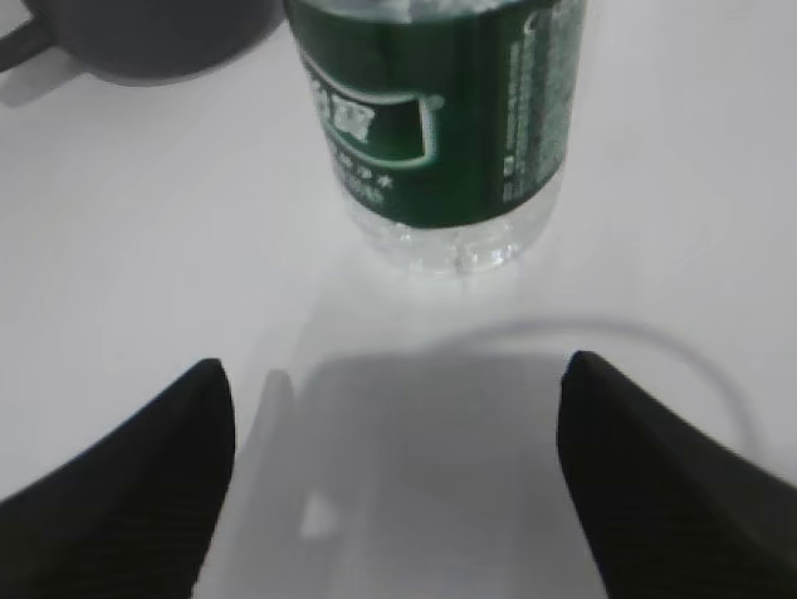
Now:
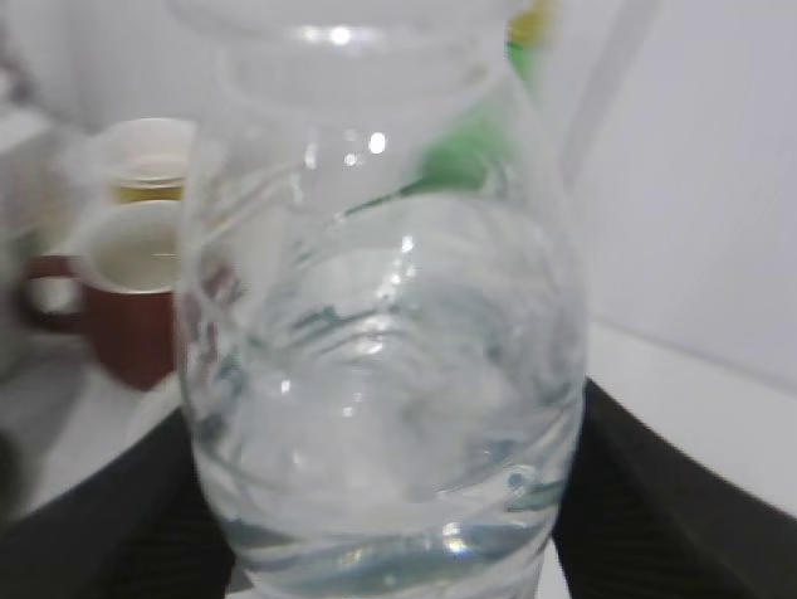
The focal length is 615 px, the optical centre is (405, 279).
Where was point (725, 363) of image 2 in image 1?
out of view
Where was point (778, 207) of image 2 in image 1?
out of view
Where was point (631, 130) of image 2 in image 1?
out of view
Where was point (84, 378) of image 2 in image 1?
out of view
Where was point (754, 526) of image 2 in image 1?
on the gripper
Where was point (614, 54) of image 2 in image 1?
out of view
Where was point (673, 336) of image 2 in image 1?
out of view
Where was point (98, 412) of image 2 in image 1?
out of view
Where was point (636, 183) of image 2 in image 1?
out of view
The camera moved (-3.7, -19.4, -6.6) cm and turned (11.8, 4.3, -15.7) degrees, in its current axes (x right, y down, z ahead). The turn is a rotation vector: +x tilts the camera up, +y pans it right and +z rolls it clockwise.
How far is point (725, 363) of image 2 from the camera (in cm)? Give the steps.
In image 1: out of view, so can't triangulate
Estimated depth ≈ 43.2 cm
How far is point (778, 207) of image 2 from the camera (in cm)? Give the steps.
In image 1: out of view, so can't triangulate
Estimated depth ≈ 37.0 cm
